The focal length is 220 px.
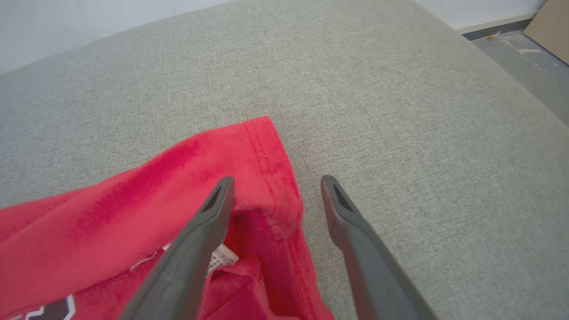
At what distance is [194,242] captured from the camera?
0.075 meters

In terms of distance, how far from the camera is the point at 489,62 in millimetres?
205

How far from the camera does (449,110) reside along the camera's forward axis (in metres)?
0.172

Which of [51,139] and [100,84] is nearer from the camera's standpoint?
[51,139]

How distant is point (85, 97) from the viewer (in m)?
0.204

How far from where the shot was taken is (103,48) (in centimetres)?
25.1

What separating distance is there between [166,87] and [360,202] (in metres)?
0.195

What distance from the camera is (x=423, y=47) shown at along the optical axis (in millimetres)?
214

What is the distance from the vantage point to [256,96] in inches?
7.34

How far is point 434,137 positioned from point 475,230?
0.227 feet

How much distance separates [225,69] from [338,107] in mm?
113

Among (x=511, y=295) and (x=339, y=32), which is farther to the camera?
(x=339, y=32)

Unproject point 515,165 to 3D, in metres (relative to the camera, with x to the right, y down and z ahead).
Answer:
(0.163, -0.008, 0.148)

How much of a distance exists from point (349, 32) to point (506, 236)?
0.735 ft

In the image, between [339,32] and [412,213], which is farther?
[339,32]

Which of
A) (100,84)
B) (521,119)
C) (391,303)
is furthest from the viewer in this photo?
(100,84)

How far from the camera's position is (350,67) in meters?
0.198

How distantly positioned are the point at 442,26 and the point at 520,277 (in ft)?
0.836

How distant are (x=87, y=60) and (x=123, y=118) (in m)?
0.134

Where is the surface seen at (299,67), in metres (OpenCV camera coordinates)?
(0.014, -0.100, 0.201)

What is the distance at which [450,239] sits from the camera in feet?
0.423

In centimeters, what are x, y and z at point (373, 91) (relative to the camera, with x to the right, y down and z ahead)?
(7.4, -7.1, 18.2)

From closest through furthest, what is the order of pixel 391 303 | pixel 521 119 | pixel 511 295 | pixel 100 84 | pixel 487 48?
pixel 391 303
pixel 511 295
pixel 521 119
pixel 100 84
pixel 487 48
